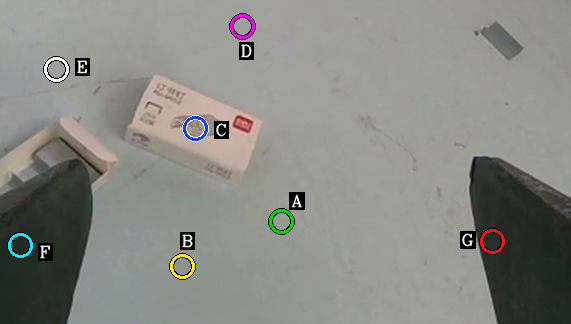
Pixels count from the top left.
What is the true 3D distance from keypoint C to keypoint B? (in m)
Approximately 0.059 meters
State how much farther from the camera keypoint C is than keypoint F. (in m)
Approximately 0.176 meters
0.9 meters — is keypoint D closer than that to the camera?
Yes
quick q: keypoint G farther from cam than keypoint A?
No
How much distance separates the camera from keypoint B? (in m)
Approximately 0.272 meters
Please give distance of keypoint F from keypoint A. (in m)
Approximately 0.192 meters
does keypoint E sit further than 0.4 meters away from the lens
No
